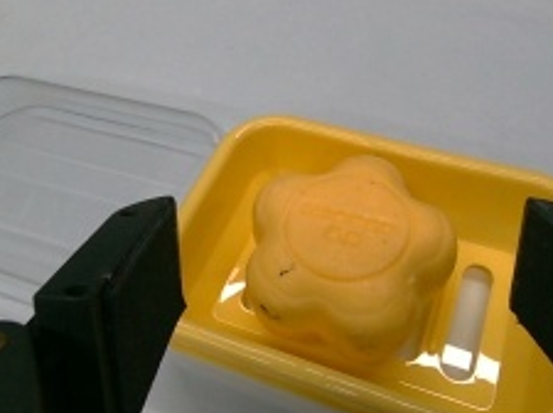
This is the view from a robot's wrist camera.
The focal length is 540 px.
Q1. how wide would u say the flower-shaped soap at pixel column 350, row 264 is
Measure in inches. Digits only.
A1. 2.3

